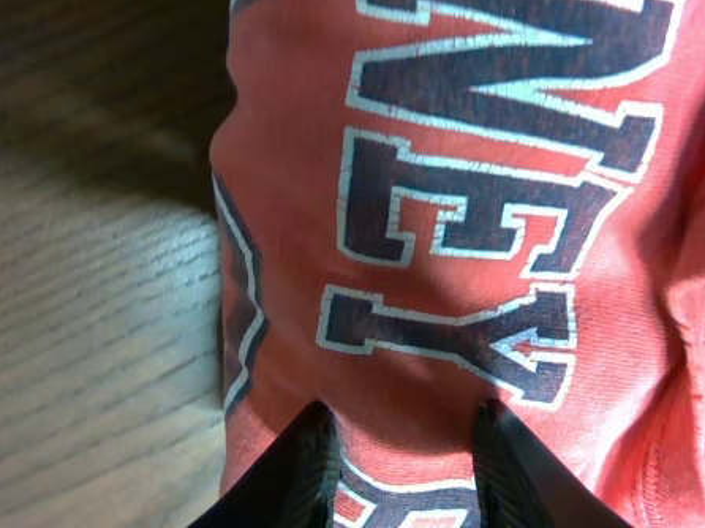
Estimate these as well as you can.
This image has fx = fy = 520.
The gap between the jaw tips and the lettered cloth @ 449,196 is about 0.046 m.
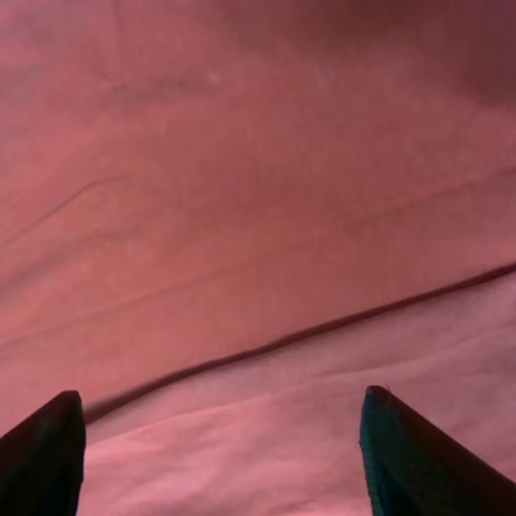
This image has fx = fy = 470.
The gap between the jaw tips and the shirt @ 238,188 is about 0.135 m.
